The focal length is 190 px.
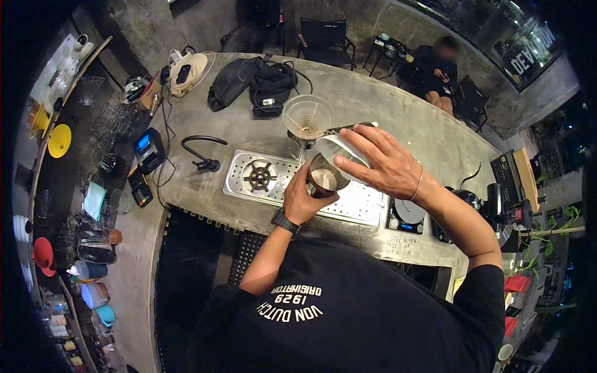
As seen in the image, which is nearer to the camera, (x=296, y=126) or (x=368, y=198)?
(x=296, y=126)

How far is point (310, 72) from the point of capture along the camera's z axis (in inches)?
27.81

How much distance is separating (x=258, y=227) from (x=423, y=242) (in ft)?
1.92

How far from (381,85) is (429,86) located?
4.539ft

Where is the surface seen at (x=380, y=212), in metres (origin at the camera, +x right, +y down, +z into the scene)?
(0.252, 0.069, 0.600)

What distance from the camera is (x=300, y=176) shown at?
41.3cm

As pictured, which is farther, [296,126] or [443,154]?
[443,154]

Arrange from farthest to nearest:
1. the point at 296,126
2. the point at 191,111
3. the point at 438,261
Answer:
the point at 191,111 → the point at 438,261 → the point at 296,126

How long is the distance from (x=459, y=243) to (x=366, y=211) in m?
0.35

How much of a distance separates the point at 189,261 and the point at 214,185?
2.128ft

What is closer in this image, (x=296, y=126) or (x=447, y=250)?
(x=296, y=126)

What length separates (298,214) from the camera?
1.368 feet

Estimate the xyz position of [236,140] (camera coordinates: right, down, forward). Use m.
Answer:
(-0.244, -0.183, 0.629)

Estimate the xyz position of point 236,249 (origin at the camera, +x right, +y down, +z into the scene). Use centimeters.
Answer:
(-50.5, 42.8, 129.9)

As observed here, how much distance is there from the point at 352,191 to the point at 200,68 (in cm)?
89.5

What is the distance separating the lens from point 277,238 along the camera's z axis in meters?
0.40

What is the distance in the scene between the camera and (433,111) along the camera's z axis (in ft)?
2.36

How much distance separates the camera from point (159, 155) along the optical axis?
0.55 metres

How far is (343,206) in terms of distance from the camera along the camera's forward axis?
1.943ft

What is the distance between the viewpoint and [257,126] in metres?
0.65

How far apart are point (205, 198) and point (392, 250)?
2.153 ft

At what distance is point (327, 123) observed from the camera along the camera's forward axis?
0.47 m

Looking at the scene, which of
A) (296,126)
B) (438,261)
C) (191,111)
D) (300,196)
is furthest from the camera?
(191,111)
